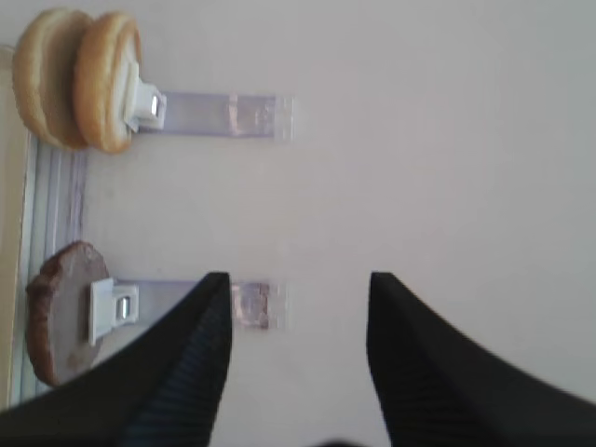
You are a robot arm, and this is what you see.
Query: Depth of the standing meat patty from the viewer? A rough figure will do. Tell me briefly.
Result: Looks like 28 centimeters.
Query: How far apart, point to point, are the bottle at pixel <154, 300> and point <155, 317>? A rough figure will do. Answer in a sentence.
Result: I can't find the bottle in this picture.
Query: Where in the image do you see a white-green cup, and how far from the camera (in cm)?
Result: There isn't a white-green cup in this view.
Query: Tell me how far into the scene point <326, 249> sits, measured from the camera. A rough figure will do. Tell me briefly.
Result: Somewhere near 36 centimeters.
